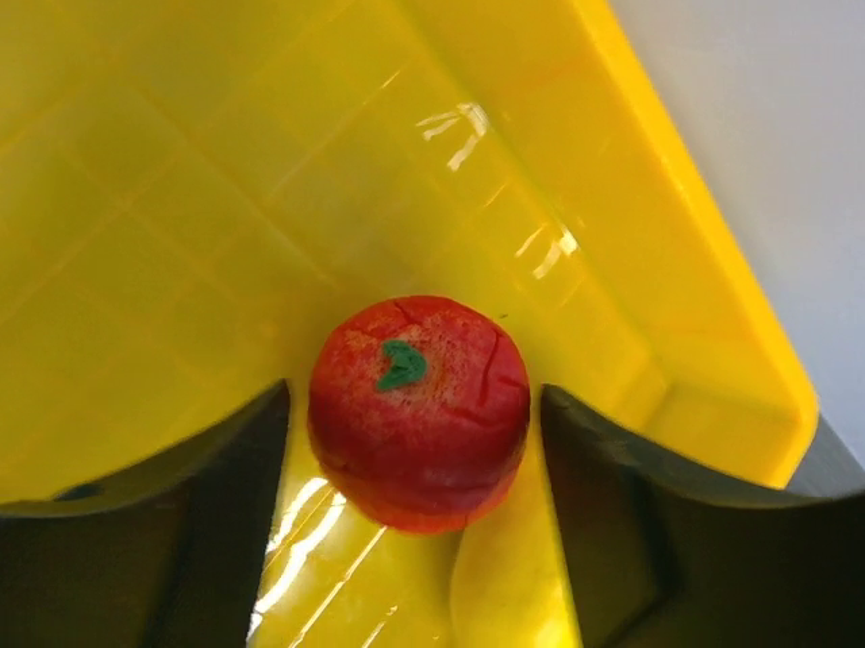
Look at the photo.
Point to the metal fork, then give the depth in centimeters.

can't see any metal fork

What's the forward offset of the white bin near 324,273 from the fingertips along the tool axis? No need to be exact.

no white bin visible

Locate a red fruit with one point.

426,447

